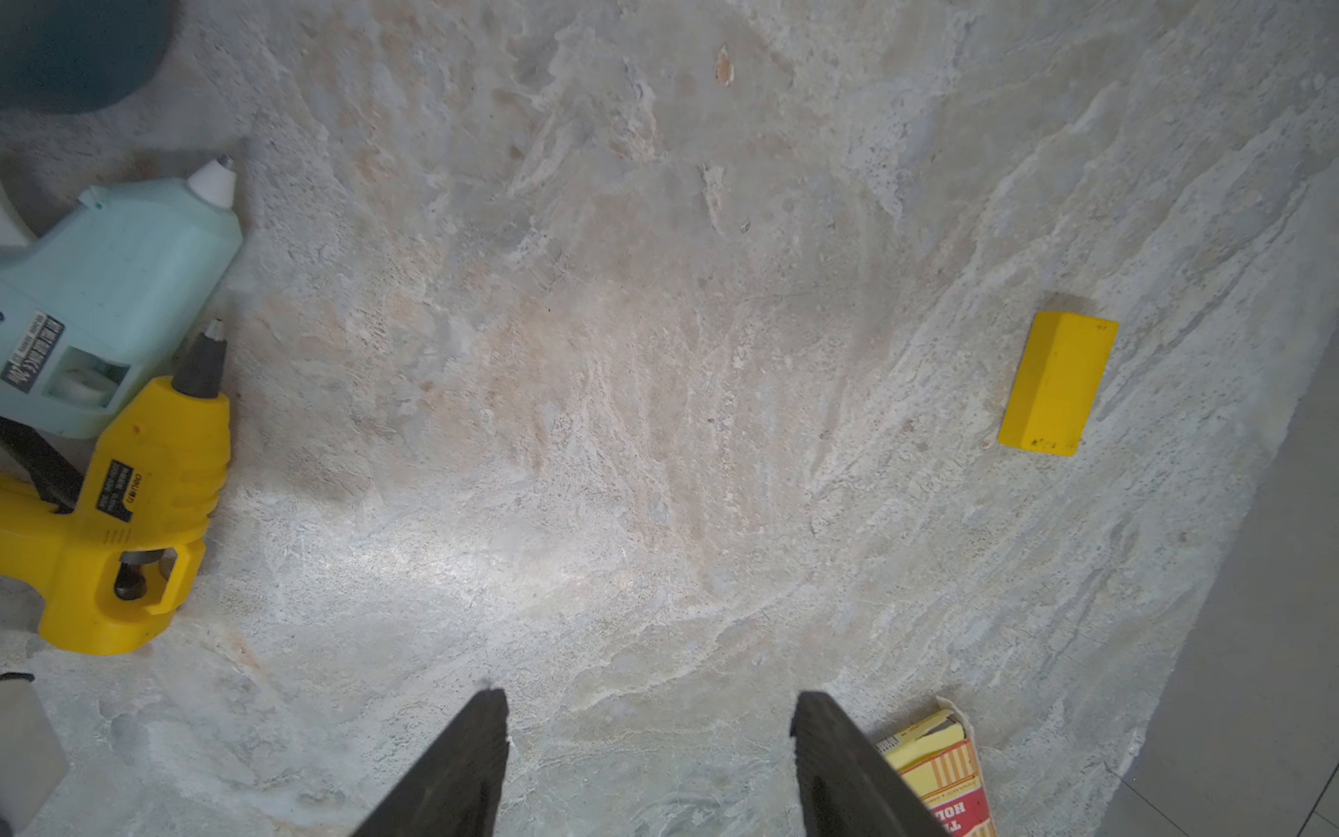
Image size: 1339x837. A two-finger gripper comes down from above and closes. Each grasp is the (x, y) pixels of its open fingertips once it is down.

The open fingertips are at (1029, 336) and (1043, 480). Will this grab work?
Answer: No

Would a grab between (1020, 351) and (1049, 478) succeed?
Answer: No

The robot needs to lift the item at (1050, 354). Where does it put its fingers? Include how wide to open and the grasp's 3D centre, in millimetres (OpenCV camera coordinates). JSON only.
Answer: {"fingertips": [[1031, 472], [1094, 294]], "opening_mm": 82, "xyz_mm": [201, -26, 229]}

